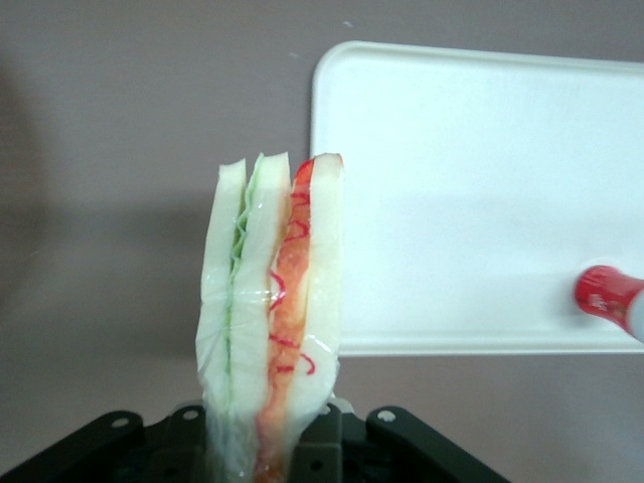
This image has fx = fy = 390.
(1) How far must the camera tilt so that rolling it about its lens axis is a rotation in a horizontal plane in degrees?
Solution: 12°
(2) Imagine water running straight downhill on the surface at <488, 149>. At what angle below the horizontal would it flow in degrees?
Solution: 0°
